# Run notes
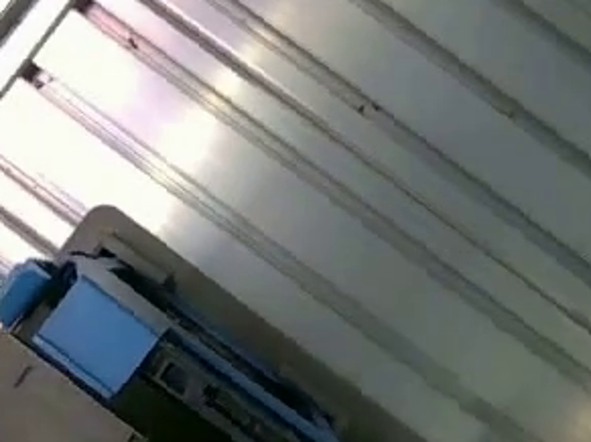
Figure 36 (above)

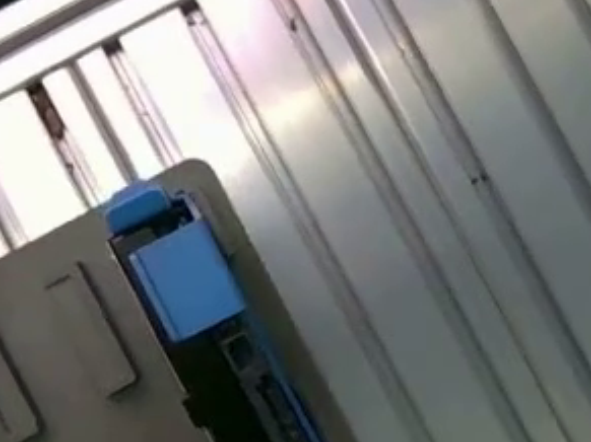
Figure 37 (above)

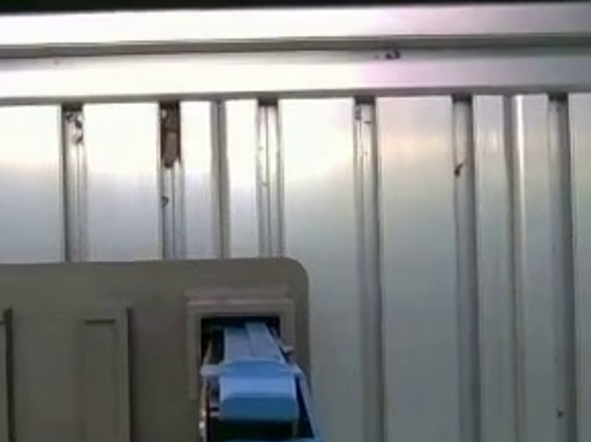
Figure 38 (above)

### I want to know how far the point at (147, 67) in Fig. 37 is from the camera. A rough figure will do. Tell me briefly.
Around 0.37 metres.

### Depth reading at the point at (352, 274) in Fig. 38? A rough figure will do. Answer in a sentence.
That's 0.33 metres.

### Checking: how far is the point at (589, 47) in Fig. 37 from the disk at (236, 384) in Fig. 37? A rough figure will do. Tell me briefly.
approx 0.26 metres

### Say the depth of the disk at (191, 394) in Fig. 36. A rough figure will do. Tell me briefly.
0.21 metres, roughly.

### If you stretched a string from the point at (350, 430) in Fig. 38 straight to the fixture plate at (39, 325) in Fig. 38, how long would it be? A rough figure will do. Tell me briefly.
Looks like 0.13 metres.

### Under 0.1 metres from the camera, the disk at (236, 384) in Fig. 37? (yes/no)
no

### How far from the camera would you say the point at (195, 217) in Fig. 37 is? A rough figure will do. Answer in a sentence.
The point at (195, 217) in Fig. 37 sits about 0.22 metres away.

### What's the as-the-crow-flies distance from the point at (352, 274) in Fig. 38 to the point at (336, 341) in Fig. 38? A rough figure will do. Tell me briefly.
roughly 0.03 metres

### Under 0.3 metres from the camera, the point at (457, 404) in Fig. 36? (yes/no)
no

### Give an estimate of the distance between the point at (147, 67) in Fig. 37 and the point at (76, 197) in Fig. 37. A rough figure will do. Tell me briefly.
Around 0.07 metres.

